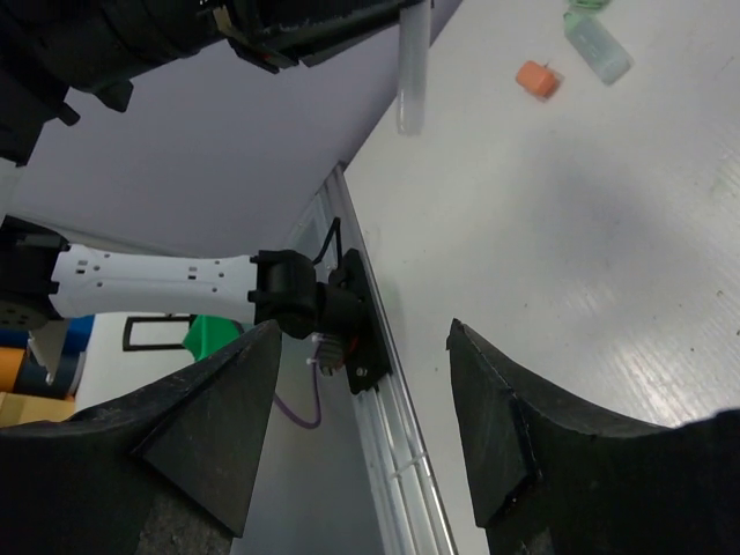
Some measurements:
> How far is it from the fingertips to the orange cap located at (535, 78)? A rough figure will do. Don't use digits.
three hundred seventy-nine millimetres
